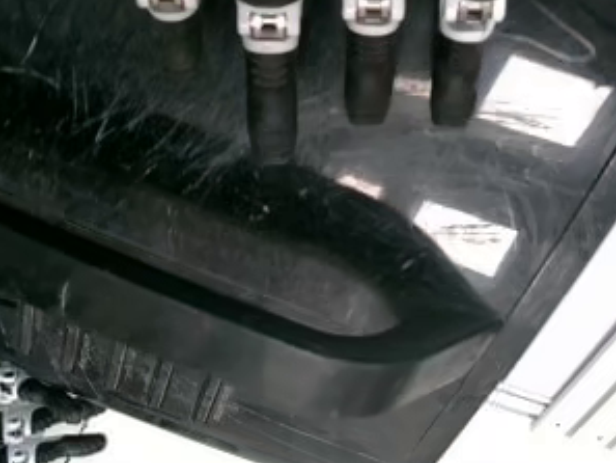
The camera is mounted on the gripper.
### Do you see a biscuit packet anywhere?
no

### Estimate the real-world distance between point (515, 204) and point (536, 158). Answer in a sentence.
In the real scene, point (515, 204) and point (536, 158) are separated by 15 millimetres, point to point.

### Point to the scratched door. Not visible? Then just say "absent".
(61, 88)

### If I'm looking through this camera, how far away is the monitor at (194, 242)? Tell me briefly. Not visible? Then just say "absent".
absent

### How far from the camera would you say point (393, 189) is? Tell me briefly.
The depth at point (393, 189) is 210 millimetres.

